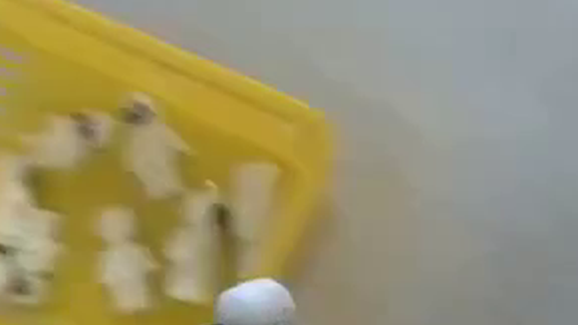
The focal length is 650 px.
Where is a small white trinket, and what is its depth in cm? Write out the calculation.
Location: (128, 262)
Endpoints: (128, 210), (128, 312)
Size in pixels = 312 − 210 = 102 px
Actual size ≈ 3.2 cm
Distance = focal length × actual size ÷ size in pixels = 650 × 3.2 ÷ 102 = 20.4 cm
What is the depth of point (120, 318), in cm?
21.3
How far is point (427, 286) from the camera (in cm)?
17.5
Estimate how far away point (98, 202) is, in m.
0.218
